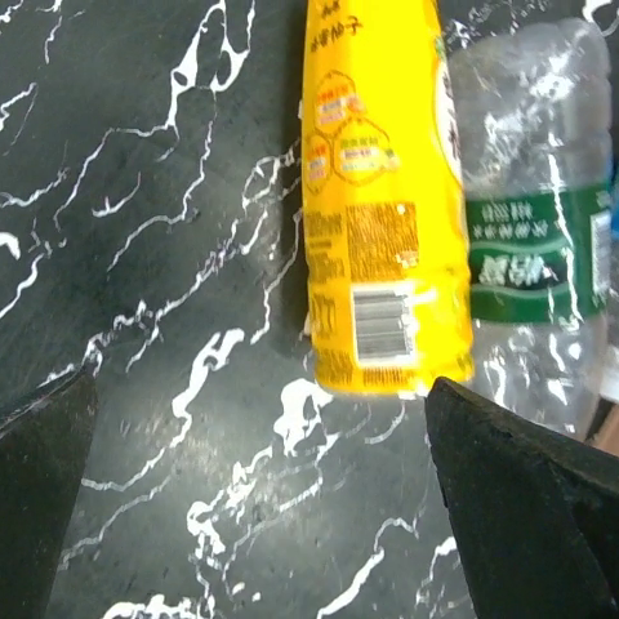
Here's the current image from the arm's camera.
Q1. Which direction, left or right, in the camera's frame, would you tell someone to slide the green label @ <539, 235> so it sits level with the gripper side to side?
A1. left

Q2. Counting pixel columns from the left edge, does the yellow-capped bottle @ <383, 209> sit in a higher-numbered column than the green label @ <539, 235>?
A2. no

